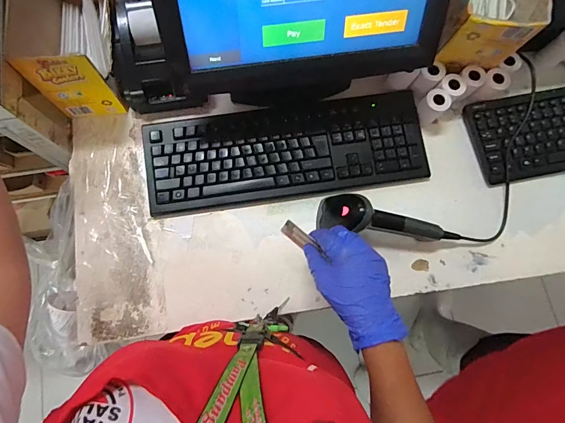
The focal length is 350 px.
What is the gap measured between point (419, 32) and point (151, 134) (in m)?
0.41

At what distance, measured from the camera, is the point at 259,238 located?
0.56 m

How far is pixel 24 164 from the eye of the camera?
856mm

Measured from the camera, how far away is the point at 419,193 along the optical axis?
0.59 meters

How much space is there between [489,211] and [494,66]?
9.14 inches

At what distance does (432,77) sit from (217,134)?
1.174 ft

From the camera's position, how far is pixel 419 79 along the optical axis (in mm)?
590

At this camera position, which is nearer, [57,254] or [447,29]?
[447,29]

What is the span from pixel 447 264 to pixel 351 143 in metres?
0.24

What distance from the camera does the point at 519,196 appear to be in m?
0.60

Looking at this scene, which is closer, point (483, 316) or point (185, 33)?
point (185, 33)

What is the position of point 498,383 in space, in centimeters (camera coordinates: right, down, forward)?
(42.6, 34.0, 76.0)

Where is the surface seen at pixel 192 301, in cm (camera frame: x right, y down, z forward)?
(-13.7, 13.6, 53.0)

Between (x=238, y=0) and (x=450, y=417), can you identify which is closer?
(x=238, y=0)

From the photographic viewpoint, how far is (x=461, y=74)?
590mm

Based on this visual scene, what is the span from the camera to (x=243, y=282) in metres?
0.54

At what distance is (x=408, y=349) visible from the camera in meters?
1.41

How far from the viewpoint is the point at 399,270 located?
1.886ft

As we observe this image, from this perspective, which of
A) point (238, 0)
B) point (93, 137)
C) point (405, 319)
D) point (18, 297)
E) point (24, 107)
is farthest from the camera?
point (405, 319)

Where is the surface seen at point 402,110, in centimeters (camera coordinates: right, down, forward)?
(19.6, -16.8, 59.5)

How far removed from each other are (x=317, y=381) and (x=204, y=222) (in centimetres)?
31.5

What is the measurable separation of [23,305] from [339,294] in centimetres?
31.0

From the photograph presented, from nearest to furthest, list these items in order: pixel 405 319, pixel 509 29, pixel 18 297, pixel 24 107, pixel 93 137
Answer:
pixel 18 297, pixel 24 107, pixel 509 29, pixel 93 137, pixel 405 319
